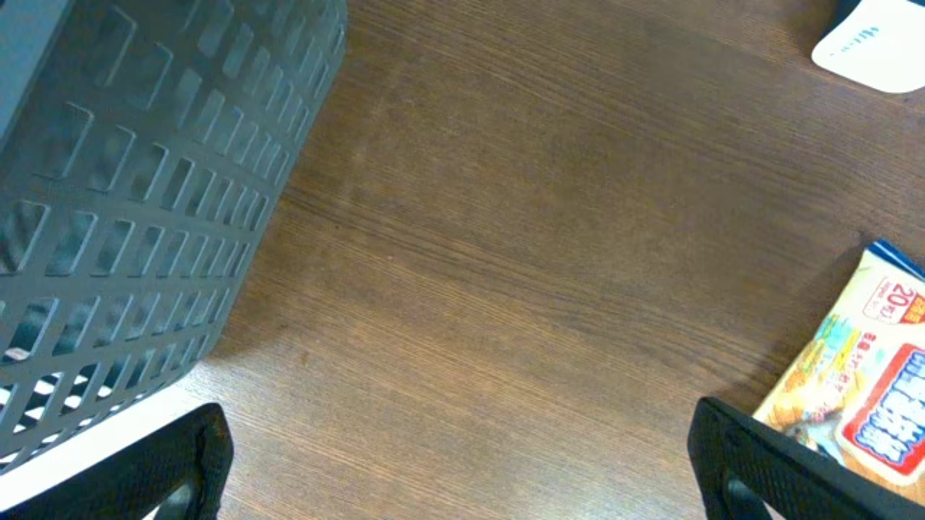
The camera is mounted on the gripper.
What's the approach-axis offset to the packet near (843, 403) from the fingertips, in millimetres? 210 mm
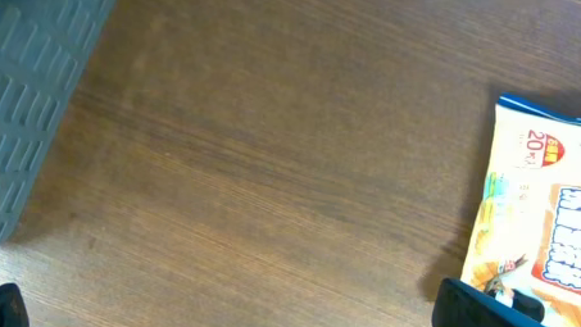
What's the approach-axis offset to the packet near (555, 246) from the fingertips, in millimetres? 216 mm
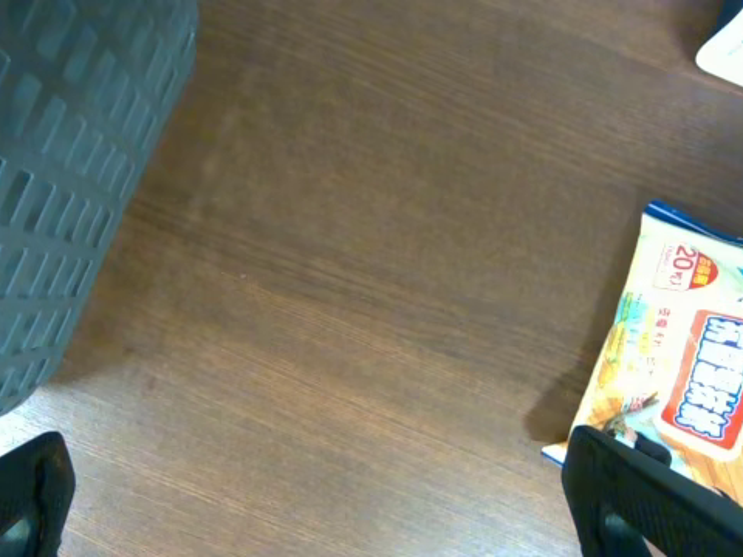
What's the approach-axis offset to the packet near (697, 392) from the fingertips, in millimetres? 215 mm
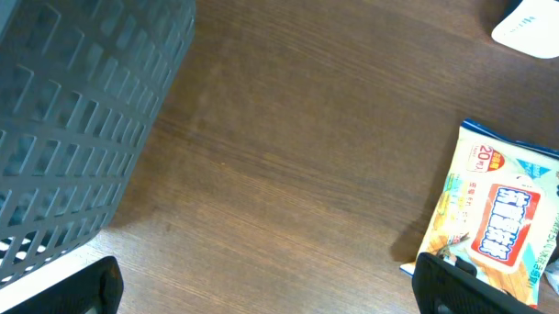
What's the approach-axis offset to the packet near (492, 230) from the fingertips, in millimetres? 216 mm
